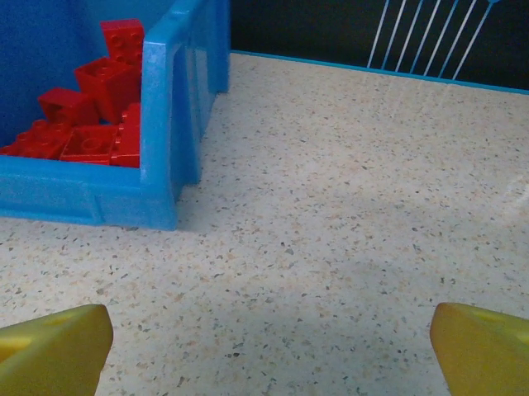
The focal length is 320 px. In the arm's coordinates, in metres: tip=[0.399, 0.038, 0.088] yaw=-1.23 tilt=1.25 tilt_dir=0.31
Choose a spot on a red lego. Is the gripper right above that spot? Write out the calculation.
Red lego: pixel (109, 80)
Where the gripper would land: (256, 395)
Offset right in the picture ≈ -0.121 m
Offset up in the picture ≈ 0.200 m
Picture right, in the arm's axes = (cos(yaw), sin(yaw)) = (cos(-1.23), sin(-1.23)) = (0.334, -0.942)
Picture up, in the arm's axes = (-sin(yaw), cos(yaw)) = (0.942, 0.334)
Move = offset right × picture right + offset up × picture up = -0.121 × (0.334, -0.942) + 0.200 × (0.942, 0.334) = (0.148, 0.181) m
New position = tip + move = (0.399, 0.038) + (0.148, 0.181) = (0.547, 0.219) m
Distance to move = √(0.148² + 0.181²) = 0.234 m
Lined up (within 0.02 m)? 0.234 ≥ 0.02, so no
